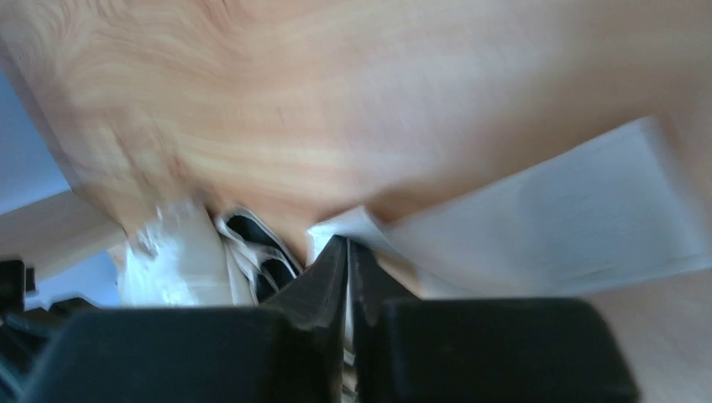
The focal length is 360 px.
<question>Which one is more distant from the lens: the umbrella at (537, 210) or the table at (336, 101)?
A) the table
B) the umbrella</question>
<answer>A</answer>
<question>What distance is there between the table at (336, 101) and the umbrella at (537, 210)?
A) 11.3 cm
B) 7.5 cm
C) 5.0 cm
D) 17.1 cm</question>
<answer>B</answer>
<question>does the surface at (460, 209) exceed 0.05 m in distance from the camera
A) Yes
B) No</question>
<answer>A</answer>
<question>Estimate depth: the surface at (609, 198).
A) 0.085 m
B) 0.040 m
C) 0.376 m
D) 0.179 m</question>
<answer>A</answer>
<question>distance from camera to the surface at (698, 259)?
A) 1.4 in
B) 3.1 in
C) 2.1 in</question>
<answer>B</answer>
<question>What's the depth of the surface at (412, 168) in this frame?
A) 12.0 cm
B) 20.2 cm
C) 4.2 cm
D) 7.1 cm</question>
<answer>A</answer>
